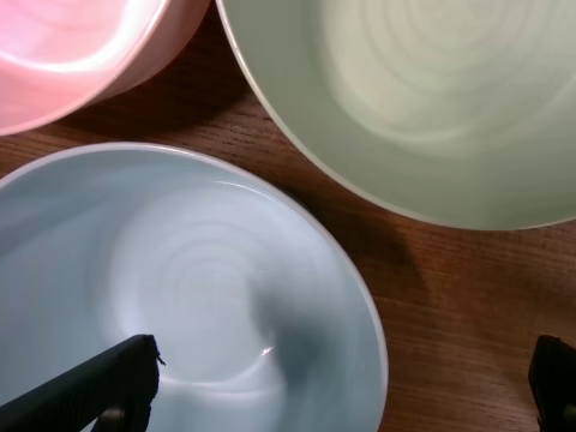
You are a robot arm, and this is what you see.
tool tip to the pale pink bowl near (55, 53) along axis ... 66 mm.
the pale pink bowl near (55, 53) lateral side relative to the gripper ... Left.
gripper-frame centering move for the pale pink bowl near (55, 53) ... Left by 94 mm, up by 65 mm.
